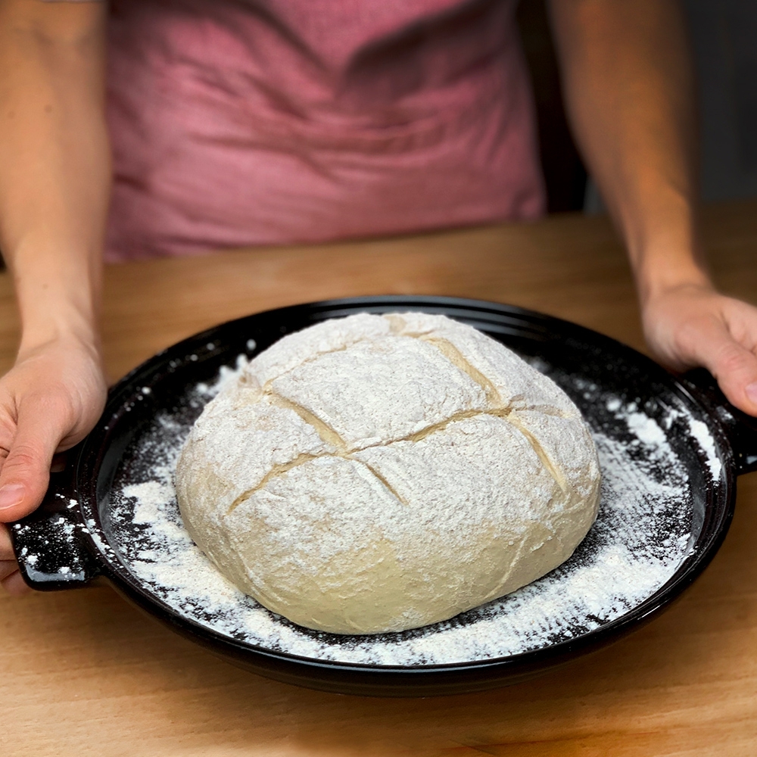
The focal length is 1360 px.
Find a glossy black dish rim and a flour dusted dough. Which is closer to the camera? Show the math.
Glossy black dish rim: at (364, 671), depth ~ 59.1 cm
Flour dusted dough: at (387, 473), depth ~ 66.2 cm
Compare the depths: 59.1 < 66.2
Answer: glossy black dish rim
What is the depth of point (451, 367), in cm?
72.0
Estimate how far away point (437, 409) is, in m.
0.691
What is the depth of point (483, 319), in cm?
85.9
